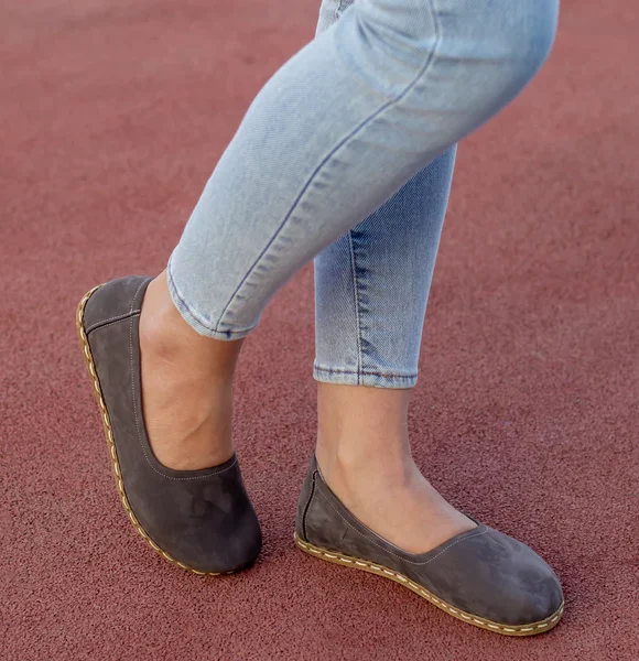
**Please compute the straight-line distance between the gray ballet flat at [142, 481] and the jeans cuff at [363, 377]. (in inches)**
I'd say 8.0 inches.

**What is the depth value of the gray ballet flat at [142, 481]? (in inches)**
Looks like 44.7 inches.

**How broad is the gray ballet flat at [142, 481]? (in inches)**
4.0 inches, roughly.

